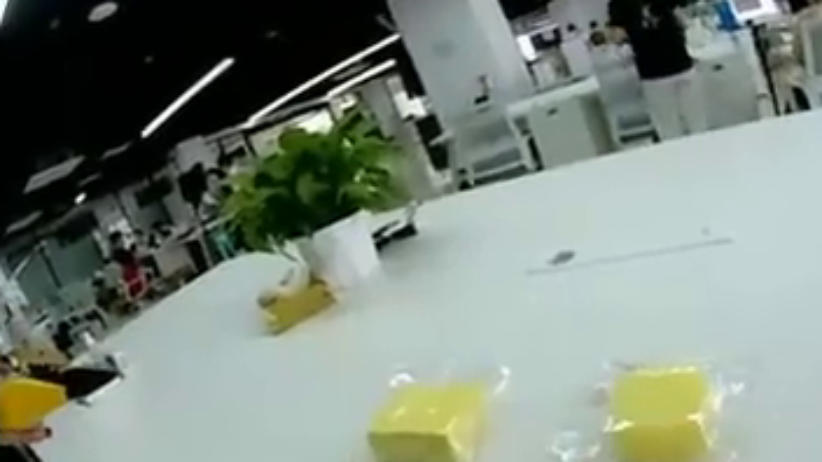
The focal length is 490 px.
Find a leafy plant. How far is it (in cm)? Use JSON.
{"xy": [323, 176], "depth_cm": 89.8}
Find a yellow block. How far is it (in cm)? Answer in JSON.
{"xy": [426, 425], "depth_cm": 37.4}
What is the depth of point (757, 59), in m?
2.380
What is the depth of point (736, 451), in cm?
23.9
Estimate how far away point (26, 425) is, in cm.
22.1
